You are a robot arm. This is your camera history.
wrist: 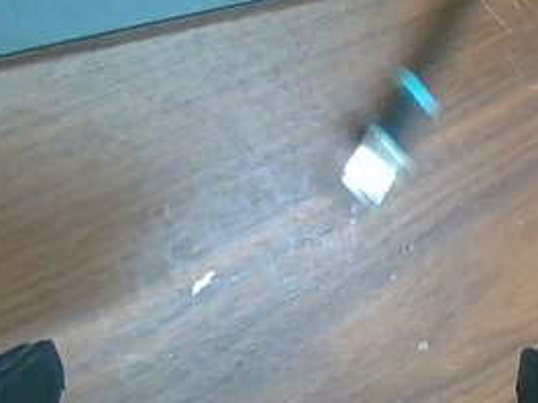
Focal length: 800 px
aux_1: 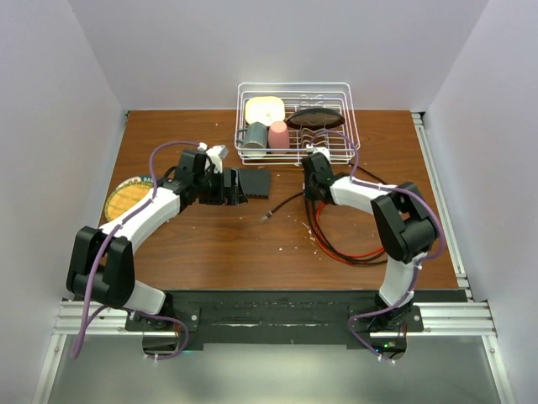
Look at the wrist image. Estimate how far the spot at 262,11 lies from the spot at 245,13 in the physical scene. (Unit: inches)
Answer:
around 0.2in
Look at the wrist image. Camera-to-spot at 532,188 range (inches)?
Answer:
around 11.3in
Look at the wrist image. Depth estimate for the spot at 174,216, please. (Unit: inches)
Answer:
around 9.3in
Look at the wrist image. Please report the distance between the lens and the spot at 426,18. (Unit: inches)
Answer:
around 10.3in
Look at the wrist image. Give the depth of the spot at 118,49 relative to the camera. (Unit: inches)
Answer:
around 8.9in
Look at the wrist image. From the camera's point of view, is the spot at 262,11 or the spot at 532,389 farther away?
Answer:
the spot at 262,11
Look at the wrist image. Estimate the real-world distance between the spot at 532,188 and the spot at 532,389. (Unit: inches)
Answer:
around 6.5in
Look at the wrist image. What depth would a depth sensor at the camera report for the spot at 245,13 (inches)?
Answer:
around 9.4in
